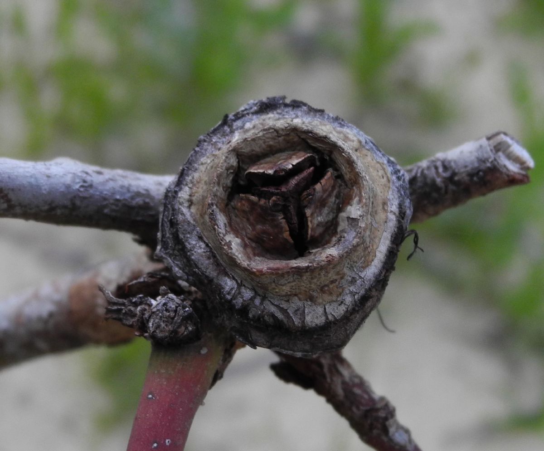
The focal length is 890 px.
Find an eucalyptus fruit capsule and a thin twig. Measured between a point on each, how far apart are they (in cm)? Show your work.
Eucalyptus fruit capsule: pixel (287, 225), depth ≈ 4.9 cm
Thin twig: pixel (466, 174), depth ≈ 5.5 cm
Gap across the image ≈ 1.2 cm
Depth gap = 5.5 - 4.9 = 0.6 cm
Total distance = √(gap across the image² + depth gap²) = √(1.2² + 0.6²) = 1.3 cm
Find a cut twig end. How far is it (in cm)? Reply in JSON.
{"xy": [511, 151], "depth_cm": 5.6}
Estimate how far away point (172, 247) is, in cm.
4.9
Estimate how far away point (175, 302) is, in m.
0.048
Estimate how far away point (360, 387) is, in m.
0.056
